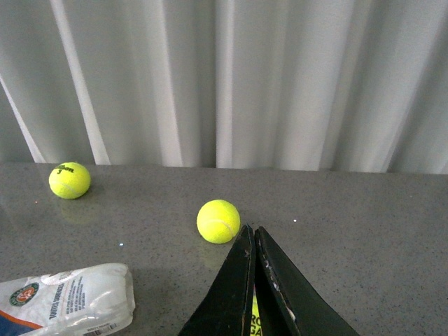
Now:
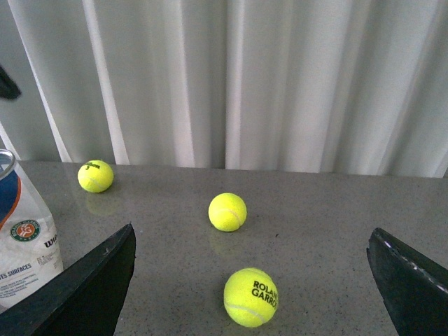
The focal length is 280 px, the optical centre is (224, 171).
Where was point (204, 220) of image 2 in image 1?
[192, 229]
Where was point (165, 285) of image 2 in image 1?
[147, 313]
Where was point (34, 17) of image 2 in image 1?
out of view
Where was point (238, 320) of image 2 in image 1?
out of view
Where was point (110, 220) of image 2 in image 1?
[86, 232]
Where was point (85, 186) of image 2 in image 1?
[58, 192]
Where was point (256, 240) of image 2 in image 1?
hidden
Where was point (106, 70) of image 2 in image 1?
[77, 59]
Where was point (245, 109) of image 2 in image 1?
[237, 102]
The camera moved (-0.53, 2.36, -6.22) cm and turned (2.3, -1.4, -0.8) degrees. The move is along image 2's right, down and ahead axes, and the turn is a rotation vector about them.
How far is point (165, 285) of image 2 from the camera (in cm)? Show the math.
Same point in image 1: (147, 313)
Lens distortion: small
Without the rotation = (147, 313) rotated by (-2.3, 1.4, 0.8) degrees = (151, 325)
Shift in y = 325 - 285 = 40 px
Pixels from centre = 325 - 171 = 154 px
Depth = (focal length * move down - pixels from centre * move ahead) / shift = (280 * 2.36 - 154 * (-6.22)) / 40 = (660.8 - (-957.88)) / 40 = 1618.68 / 40 = 40.5 cm
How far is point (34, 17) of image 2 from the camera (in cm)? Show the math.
Same point in image 1: out of view, so can't triangulate
Estimated depth ~ 53.6 cm
